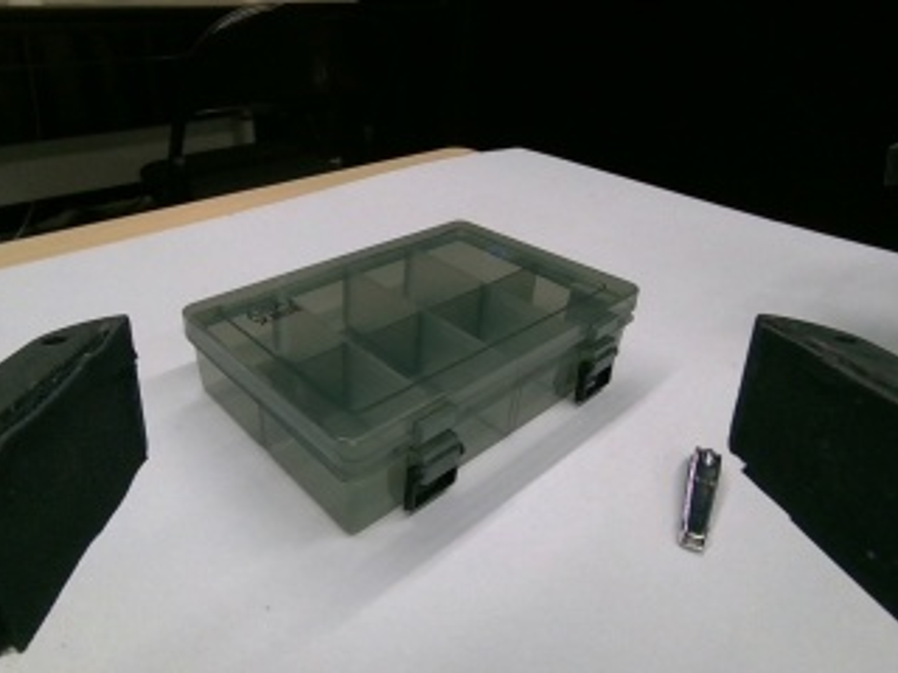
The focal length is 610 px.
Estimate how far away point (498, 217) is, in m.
0.545
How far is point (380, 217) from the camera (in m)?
0.530
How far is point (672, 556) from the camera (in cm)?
23.8
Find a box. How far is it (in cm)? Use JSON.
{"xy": [346, 363], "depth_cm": 28.5}
